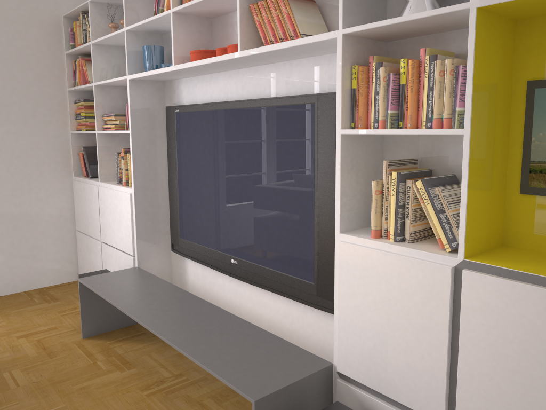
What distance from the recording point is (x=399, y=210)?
1.78 meters

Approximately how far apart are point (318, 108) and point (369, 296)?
3.03 ft

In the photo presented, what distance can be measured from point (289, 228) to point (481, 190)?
1.12 metres

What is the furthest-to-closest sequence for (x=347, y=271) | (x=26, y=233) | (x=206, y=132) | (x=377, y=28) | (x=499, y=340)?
1. (x=26, y=233)
2. (x=206, y=132)
3. (x=347, y=271)
4. (x=377, y=28)
5. (x=499, y=340)

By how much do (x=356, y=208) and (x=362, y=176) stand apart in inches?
5.4

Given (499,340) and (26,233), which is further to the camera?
(26,233)

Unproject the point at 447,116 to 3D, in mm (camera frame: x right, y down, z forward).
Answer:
(584, -262, 1580)

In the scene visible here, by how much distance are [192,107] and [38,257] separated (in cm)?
235

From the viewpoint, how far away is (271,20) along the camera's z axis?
2.23 meters

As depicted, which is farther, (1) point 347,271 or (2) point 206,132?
(2) point 206,132

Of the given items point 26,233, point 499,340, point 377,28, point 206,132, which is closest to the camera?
point 499,340

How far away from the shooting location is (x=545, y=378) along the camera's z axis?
137cm

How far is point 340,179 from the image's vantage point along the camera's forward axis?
76.0 inches

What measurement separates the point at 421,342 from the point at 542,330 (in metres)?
0.43

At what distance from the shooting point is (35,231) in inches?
170

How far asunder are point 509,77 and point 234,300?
213 cm

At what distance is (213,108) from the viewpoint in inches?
116

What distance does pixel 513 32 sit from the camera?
1.62m

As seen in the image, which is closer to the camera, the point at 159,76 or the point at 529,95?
the point at 529,95

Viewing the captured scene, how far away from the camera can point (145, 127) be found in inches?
137

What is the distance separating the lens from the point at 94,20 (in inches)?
150

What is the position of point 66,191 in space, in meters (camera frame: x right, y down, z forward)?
(-1.95, -0.03, 4.46)

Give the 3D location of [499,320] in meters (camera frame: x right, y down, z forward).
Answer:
(0.70, 0.39, 1.46)
